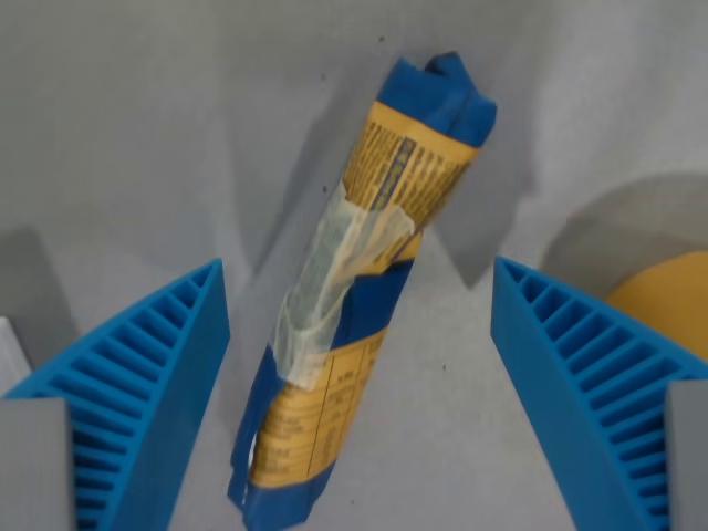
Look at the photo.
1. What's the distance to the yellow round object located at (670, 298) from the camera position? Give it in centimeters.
19.7
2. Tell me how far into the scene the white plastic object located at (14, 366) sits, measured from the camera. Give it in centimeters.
22.0
